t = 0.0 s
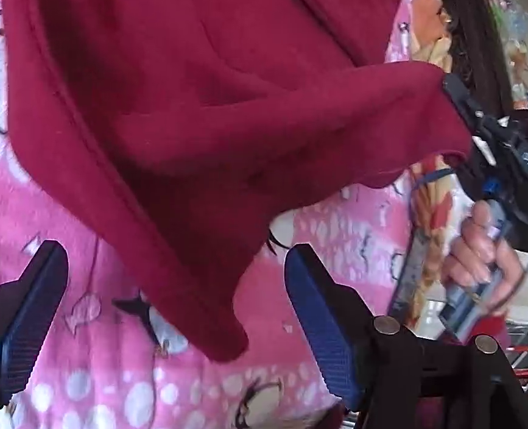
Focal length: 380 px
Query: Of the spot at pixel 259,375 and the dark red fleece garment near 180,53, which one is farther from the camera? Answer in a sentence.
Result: The spot at pixel 259,375 is further away.
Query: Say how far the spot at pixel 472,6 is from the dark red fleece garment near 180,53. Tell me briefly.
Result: Around 55 in, point to point.
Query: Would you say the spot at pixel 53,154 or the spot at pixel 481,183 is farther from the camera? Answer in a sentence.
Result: The spot at pixel 481,183 is farther.
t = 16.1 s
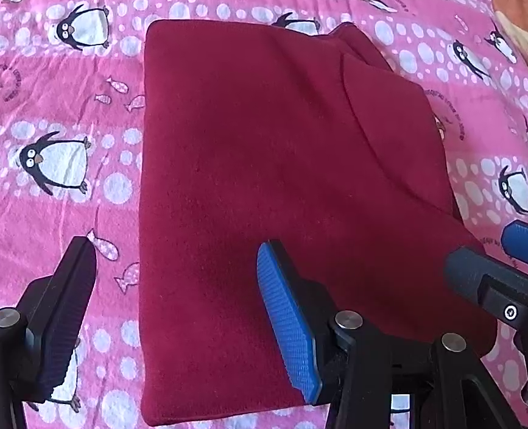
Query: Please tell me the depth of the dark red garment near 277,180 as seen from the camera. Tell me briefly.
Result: About 7 in.
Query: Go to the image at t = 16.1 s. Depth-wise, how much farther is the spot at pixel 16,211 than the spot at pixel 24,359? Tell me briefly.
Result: Estimated 5 in.
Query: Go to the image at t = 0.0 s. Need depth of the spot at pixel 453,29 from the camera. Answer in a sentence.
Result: It's about 45 in away.
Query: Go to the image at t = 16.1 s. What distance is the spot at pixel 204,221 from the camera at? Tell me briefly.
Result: Roughly 6 in.
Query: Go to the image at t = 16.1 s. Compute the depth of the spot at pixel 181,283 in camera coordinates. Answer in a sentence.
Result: Its depth is about 6 in.
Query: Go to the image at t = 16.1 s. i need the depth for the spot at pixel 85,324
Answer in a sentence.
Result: The depth is 7 in.
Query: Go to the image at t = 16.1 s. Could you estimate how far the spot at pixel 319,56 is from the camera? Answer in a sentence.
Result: The depth is 9 in.
